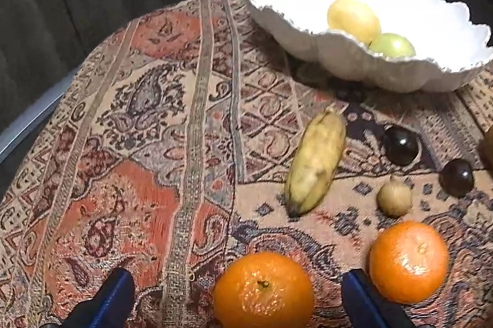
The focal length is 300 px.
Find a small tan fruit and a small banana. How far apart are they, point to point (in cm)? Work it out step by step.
Small tan fruit: at (395, 196), depth ≈ 16.6 cm
Small banana: at (315, 161), depth ≈ 17.7 cm
Difference across the image ≈ 5.5 cm
Depth difference = 17.7 − 16.6 = 1.1 cm
Total distance = √(difference across the image² + depth difference²) = √(5.5² + 1.1²) = 5.6 cm
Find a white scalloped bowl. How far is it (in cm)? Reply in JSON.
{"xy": [425, 76], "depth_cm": 18.1}
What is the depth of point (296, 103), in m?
0.24
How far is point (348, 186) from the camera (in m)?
0.19
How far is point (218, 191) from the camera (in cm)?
19.5
